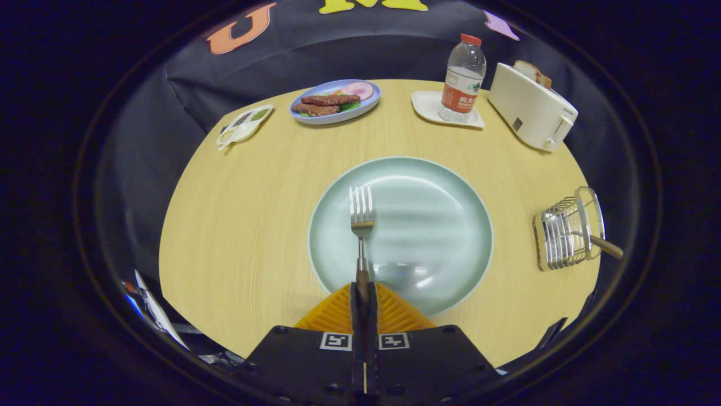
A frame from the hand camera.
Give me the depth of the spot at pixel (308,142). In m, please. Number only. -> 0.299
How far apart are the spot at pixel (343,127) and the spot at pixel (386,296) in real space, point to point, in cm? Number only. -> 31.8
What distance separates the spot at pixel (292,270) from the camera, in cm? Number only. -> 19.8
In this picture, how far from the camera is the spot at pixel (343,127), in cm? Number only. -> 31.0
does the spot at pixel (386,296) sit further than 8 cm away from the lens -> Yep
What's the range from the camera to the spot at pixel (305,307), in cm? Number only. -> 17.5
